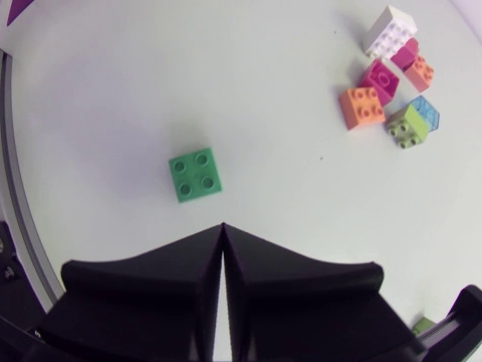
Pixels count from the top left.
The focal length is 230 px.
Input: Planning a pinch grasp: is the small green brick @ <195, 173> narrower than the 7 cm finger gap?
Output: Yes.
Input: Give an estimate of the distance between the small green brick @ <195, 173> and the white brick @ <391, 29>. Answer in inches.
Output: I'd say 8.4 in.
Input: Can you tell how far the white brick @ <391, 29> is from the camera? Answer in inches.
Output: 5.4 in or so.
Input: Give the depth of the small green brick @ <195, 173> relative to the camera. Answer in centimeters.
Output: Estimated at 15.5 cm.
